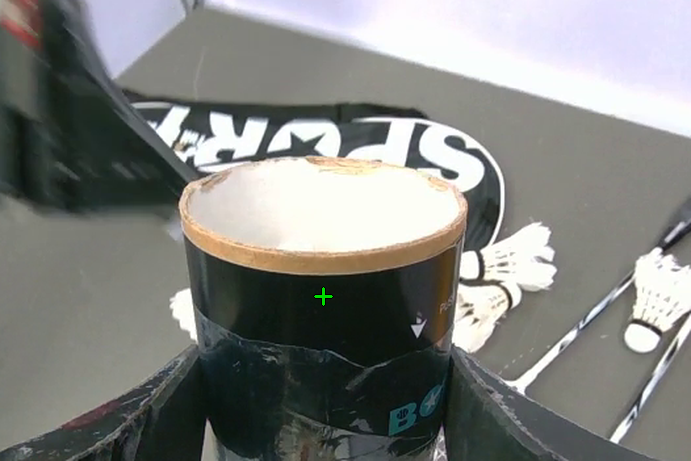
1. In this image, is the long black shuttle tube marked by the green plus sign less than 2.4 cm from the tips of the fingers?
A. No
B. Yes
A.
